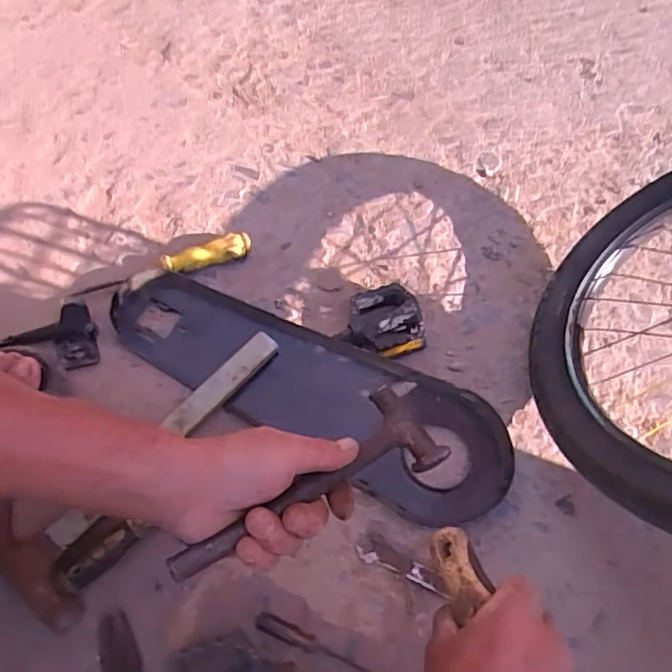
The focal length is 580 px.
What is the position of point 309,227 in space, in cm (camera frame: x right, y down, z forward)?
(-3.3, -13.3, 71.8)

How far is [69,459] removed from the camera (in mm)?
340

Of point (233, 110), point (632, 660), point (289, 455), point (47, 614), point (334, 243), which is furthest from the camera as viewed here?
point (233, 110)

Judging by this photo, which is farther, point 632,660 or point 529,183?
point 529,183

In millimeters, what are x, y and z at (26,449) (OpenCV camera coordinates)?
(-181, 66, 332)

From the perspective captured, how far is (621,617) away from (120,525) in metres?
0.476

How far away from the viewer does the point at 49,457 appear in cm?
33.7

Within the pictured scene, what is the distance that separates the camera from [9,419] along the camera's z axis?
33.2 centimetres

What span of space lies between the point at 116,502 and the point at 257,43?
2.386ft

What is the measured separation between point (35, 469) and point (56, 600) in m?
0.206

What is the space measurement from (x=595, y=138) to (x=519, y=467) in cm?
49.6

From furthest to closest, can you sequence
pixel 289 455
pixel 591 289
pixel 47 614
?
pixel 591 289
pixel 47 614
pixel 289 455

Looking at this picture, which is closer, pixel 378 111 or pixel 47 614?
pixel 47 614

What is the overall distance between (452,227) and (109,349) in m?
0.438

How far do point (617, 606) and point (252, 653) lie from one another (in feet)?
1.141

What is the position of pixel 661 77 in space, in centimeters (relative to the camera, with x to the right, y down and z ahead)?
(46.7, -37.1, 87.2)

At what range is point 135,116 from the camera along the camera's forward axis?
2.526 ft

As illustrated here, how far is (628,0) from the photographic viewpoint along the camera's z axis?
36.97 inches

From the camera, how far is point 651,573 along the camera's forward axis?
58.1cm

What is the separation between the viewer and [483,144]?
806 millimetres

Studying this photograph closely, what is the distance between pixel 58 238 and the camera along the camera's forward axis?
2.205ft

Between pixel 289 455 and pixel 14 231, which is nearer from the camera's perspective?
pixel 289 455

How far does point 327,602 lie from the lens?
530mm
